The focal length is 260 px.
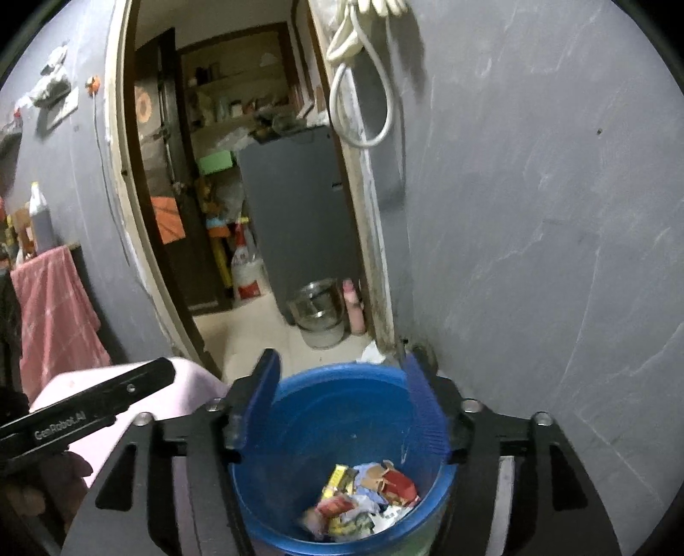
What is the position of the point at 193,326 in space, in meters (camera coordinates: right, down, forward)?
(-0.544, 0.155, 0.865)

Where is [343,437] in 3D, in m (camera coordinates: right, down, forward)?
(0.007, 0.259, 0.393)

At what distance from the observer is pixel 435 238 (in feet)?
2.14

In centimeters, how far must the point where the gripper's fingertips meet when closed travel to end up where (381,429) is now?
31.6

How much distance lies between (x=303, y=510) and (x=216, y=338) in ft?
3.69

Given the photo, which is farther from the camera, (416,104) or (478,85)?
(416,104)

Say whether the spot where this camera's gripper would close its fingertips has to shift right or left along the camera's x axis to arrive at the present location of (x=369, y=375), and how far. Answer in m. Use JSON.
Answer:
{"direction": "right", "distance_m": 0.040}

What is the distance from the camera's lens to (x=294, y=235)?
110.0 cm

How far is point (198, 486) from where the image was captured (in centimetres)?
4.2

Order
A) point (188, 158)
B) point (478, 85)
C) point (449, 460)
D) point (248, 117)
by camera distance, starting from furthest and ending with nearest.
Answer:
point (248, 117), point (188, 158), point (478, 85), point (449, 460)

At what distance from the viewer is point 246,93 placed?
1.51 metres

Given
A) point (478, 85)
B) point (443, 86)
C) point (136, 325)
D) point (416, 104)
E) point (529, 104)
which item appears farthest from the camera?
point (136, 325)

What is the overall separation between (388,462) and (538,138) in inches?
21.87

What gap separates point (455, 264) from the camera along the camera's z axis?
602mm

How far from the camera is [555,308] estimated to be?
323 millimetres

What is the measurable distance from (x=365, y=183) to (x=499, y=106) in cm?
46.7

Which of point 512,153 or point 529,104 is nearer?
point 529,104

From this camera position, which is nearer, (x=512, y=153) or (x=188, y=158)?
(x=512, y=153)

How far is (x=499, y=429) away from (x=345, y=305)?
0.99 m

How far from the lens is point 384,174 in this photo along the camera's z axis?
721mm

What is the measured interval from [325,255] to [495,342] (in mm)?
820

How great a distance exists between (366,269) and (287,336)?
53.7cm

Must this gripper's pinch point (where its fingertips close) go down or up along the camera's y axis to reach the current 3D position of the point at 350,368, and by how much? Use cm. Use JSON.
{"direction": "down", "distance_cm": 8.1}

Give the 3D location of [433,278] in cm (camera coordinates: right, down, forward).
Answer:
(27.2, -1.8, 72.7)

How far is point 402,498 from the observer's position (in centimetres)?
31.6

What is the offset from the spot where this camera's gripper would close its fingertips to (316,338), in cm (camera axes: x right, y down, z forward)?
(-9.1, 17.5, 90.5)

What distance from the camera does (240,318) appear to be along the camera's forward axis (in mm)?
1440
